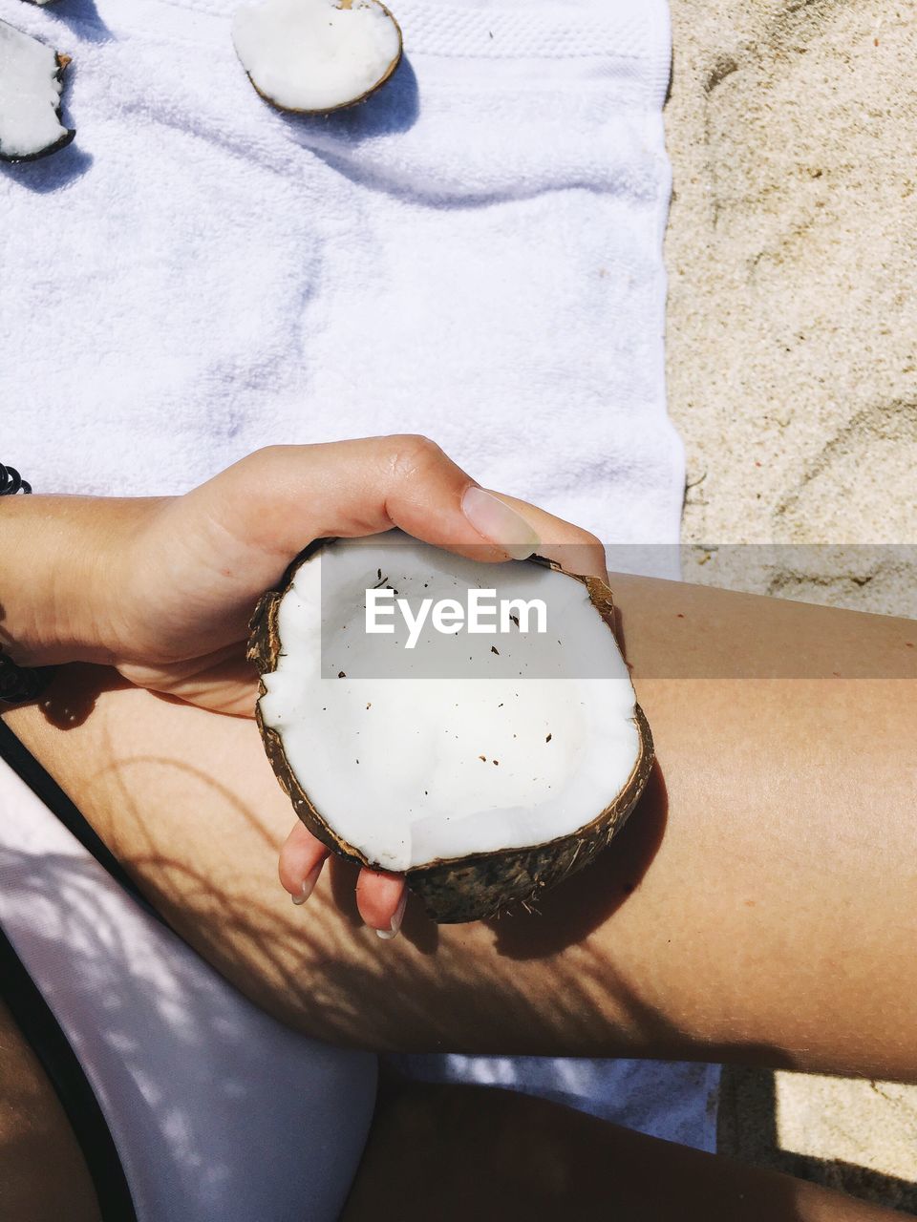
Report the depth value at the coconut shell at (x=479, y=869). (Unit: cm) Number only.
26.8
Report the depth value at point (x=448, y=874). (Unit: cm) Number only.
26.8
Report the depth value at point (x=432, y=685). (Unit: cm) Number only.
32.6
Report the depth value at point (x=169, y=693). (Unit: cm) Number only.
34.1
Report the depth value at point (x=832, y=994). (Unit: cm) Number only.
30.3
